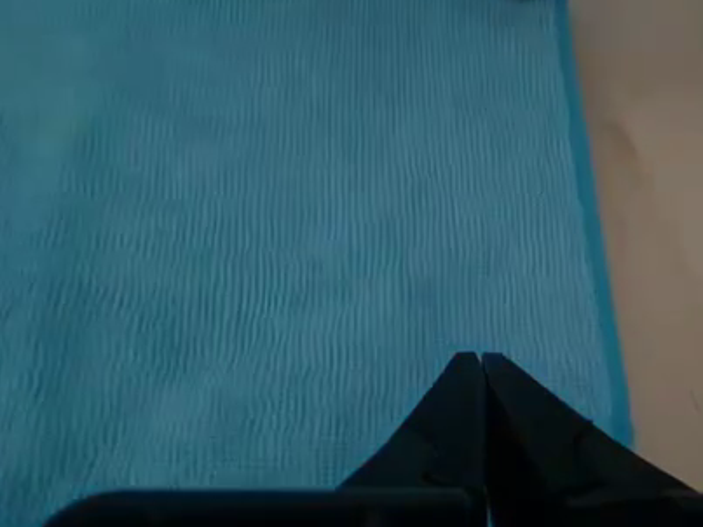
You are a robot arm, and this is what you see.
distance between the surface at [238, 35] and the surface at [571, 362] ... 0.147 meters
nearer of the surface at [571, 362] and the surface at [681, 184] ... the surface at [571, 362]
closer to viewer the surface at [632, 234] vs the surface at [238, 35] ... the surface at [632, 234]
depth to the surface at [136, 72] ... 0.186 meters
